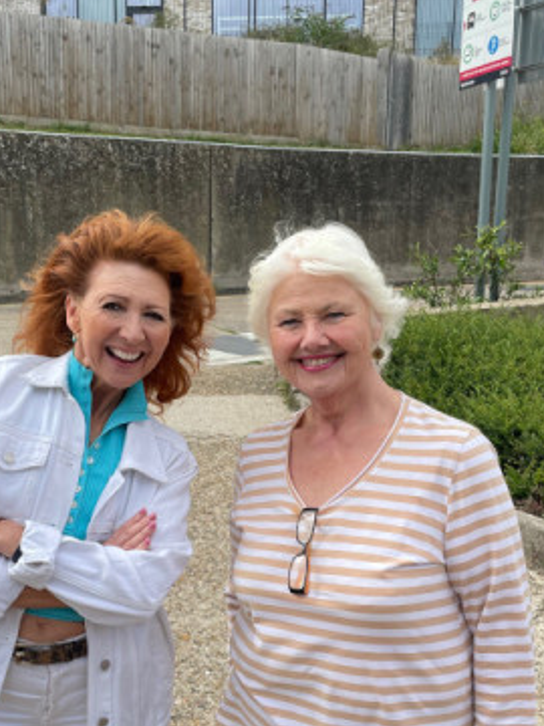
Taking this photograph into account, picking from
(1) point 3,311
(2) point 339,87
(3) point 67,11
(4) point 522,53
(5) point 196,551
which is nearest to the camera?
(5) point 196,551

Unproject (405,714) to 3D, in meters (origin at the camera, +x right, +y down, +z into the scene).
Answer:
(0.22, 0.57, 1.49)

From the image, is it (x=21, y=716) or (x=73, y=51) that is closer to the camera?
(x=21, y=716)

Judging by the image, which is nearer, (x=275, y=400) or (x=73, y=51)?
(x=275, y=400)

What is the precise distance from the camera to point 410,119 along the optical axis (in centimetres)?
1857

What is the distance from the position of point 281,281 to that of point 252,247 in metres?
12.4

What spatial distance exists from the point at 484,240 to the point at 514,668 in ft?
24.4

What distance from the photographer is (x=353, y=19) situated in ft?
89.1

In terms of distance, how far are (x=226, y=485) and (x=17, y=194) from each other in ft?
27.3

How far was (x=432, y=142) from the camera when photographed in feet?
62.0

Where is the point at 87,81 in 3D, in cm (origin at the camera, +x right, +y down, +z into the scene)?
(-305, -460, 1576)

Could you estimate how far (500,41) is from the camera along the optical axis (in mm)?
8846

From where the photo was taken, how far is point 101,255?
1.80 meters

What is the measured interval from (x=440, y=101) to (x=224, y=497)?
1541 centimetres

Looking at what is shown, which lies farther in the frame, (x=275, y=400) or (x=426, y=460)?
(x=275, y=400)

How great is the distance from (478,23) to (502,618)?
8.62 m

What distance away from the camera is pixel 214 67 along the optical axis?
16.7 meters

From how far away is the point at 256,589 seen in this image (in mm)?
1603

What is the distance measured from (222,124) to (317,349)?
1575cm

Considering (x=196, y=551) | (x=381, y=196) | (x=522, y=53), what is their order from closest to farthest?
1. (x=196, y=551)
2. (x=522, y=53)
3. (x=381, y=196)

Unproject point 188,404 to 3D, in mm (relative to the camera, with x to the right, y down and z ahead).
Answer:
(-628, 312, 6977)

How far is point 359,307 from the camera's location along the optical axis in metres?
1.68

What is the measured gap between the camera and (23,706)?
1.68 metres
